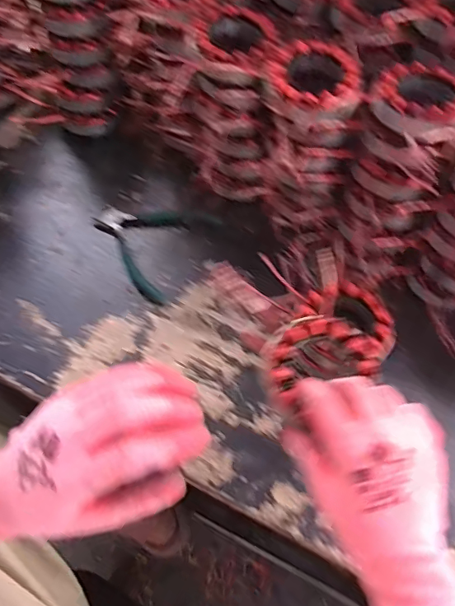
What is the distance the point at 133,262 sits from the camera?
0.556m

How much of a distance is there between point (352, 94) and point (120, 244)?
30.0cm

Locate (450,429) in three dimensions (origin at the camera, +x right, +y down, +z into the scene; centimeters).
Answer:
(20.8, 11.8, 45.1)

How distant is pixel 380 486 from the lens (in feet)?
0.970

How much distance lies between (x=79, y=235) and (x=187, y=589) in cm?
67.2

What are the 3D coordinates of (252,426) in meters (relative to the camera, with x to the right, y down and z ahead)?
(0.024, 0.117, 0.455)

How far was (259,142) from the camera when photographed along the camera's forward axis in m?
0.531

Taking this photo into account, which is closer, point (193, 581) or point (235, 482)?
point (235, 482)

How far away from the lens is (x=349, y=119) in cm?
45.1

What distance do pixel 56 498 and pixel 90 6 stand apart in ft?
1.697

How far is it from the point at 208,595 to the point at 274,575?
4.89 inches

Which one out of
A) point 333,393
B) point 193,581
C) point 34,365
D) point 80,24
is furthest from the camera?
point 193,581

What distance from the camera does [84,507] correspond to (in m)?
0.279

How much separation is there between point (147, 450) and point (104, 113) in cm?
52.1

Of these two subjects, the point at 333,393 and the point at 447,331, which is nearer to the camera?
the point at 333,393

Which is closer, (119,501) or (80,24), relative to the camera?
(119,501)

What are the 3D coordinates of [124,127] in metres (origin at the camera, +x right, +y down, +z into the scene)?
(-0.130, -0.223, 0.613)

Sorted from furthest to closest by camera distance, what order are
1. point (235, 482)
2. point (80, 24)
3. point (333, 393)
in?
point (80, 24) → point (235, 482) → point (333, 393)

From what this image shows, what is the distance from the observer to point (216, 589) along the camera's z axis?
86.7 cm

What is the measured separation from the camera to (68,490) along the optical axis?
26.7 centimetres

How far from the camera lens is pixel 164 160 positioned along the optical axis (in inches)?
24.76

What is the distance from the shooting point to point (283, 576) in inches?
33.93

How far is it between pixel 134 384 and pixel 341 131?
31.6 centimetres
